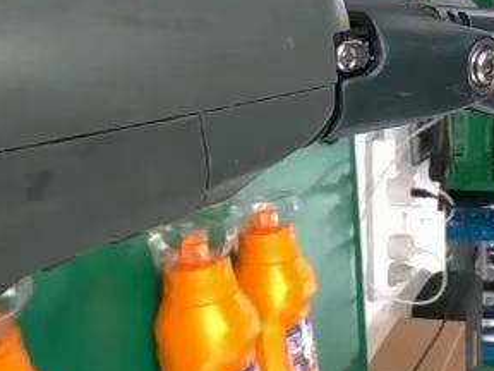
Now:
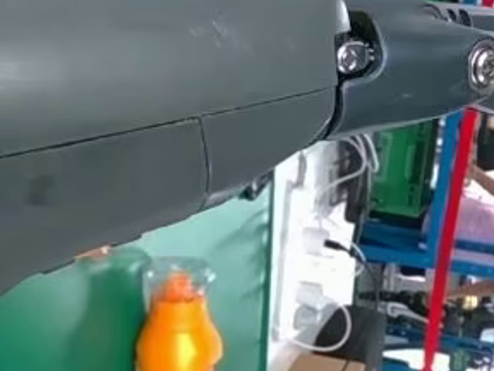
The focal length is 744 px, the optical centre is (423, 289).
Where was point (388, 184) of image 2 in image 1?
[469, 162]
